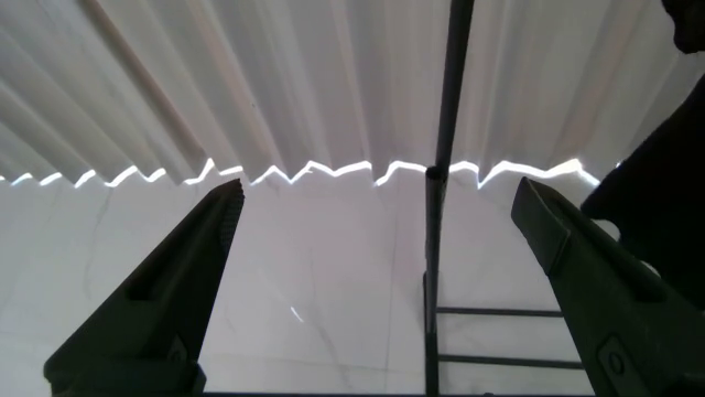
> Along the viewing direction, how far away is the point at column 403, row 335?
approximately 109.6cm
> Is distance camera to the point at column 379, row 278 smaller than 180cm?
yes
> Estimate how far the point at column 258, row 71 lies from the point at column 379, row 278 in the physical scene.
approximately 77.4cm
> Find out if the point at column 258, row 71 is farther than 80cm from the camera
yes
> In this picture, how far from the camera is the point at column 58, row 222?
approximately 156.6cm
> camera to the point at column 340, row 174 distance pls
approximately 146.4cm
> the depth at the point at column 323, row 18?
approximately 95.1cm
